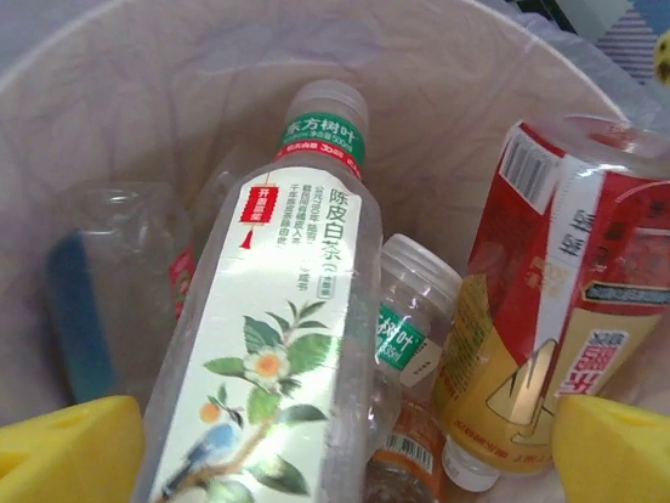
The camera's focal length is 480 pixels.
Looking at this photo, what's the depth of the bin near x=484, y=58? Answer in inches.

about 8.0 in

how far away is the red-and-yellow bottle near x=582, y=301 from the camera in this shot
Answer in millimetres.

about 151 mm

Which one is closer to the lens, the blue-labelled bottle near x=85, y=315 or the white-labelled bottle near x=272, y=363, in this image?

the white-labelled bottle

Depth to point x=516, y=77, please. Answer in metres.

about 0.207 m

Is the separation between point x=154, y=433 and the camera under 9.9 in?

yes

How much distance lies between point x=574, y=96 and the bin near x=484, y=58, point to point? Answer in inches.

about 1.6 in

